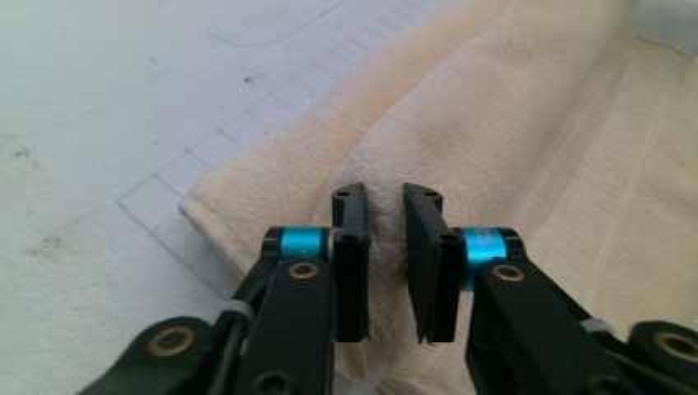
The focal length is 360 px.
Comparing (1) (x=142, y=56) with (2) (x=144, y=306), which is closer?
(2) (x=144, y=306)

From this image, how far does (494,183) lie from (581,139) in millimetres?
106

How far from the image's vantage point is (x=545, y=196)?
0.621ft

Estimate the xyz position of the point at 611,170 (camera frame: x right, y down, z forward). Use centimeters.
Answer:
(15.5, -1.6, 20.9)

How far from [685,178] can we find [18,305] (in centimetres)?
33.7

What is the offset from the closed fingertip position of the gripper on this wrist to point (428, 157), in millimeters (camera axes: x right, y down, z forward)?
(22, -24, 29)

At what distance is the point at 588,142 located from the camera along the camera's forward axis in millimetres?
220

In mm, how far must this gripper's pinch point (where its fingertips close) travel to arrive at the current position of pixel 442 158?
50

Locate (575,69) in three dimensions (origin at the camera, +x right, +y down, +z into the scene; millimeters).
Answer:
(130, -74, 204)

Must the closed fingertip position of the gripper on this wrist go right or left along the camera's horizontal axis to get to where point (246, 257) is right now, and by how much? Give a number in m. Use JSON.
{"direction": "left", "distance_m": 0.044}

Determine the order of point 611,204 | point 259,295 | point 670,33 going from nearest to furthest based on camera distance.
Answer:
1. point 259,295
2. point 611,204
3. point 670,33

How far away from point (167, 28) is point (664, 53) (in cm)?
38.2

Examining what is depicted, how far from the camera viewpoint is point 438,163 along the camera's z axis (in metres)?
0.145

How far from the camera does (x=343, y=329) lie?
81 mm

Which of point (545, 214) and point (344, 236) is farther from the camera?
point (545, 214)

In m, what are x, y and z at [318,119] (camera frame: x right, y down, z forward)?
(-0.015, -0.039, 0.176)

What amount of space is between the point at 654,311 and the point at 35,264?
0.859 feet

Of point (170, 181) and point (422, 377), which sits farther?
point (170, 181)

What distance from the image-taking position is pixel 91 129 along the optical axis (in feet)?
0.581

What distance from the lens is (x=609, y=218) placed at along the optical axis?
0.617 feet

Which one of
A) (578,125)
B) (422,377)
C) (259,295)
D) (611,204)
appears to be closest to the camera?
(259,295)

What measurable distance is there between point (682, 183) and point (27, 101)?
366 mm

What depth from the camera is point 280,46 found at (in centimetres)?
23.3

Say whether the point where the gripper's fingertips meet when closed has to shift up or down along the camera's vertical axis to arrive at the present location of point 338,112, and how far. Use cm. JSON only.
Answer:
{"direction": "up", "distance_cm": 5.0}

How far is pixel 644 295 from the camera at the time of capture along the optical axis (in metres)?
0.164

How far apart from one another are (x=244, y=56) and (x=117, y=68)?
7.1 cm

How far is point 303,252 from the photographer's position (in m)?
0.084
